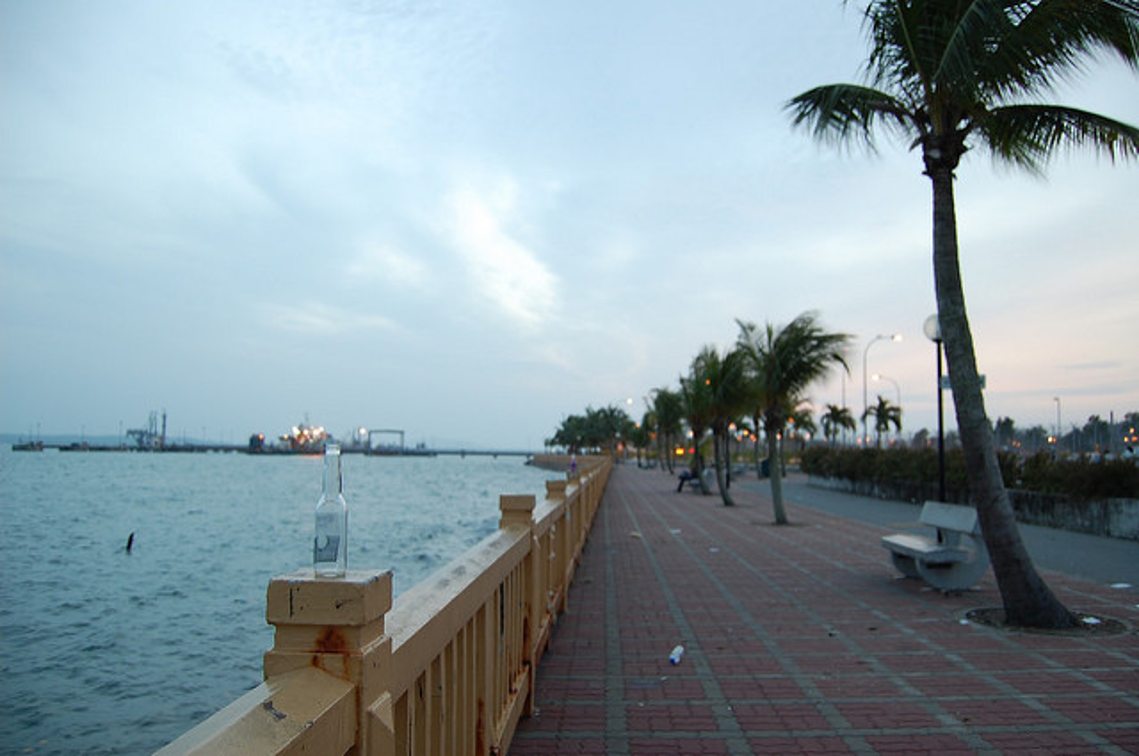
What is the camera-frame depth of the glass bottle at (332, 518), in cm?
206.8
